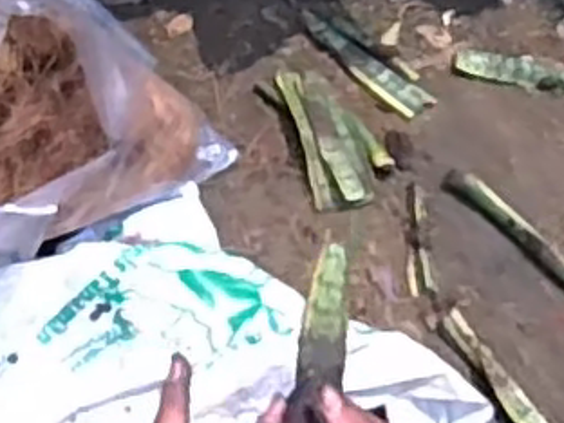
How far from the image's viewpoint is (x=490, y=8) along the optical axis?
3.582 ft

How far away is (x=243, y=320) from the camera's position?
0.82 m

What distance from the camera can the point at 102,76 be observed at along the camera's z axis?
2.685 feet

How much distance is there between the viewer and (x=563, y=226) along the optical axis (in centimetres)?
95.0

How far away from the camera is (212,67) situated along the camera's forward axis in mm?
1036

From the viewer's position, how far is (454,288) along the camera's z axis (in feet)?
2.95

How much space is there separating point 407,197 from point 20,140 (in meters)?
0.34

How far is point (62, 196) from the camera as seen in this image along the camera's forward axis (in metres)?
0.80

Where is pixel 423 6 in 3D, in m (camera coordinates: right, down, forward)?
(0.140, -0.204, 1.087)

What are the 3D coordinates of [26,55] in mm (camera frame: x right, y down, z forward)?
(-197, -120, 822)

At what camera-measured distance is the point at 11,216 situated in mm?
721

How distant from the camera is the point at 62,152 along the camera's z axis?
80.2 centimetres

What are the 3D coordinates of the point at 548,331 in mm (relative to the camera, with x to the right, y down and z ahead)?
(206, 91, 892)

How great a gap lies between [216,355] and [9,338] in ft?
0.53
